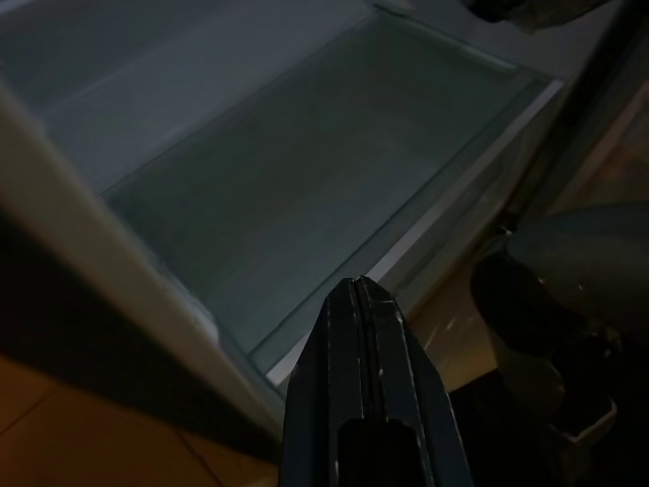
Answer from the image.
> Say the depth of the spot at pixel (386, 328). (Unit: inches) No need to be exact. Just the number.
3
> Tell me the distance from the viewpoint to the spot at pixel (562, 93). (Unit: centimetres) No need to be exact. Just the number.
48
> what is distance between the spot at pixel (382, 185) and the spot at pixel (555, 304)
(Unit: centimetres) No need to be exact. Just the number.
19
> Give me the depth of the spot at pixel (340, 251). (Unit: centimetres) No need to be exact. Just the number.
38
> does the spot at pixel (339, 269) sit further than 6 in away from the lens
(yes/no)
Yes.
